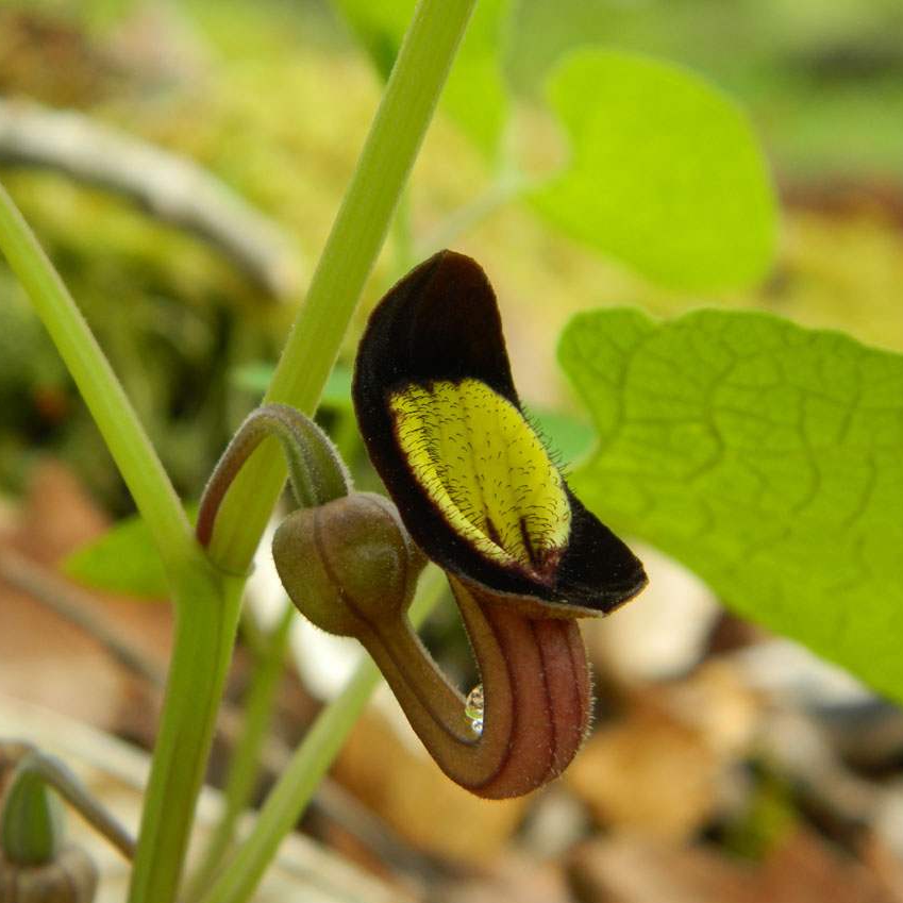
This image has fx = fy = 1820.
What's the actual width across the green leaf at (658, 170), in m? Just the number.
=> 0.018
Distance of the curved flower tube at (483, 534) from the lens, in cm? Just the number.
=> 8.2
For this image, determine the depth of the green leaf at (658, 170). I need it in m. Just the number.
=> 0.156
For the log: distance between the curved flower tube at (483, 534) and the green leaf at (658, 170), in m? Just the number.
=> 0.082
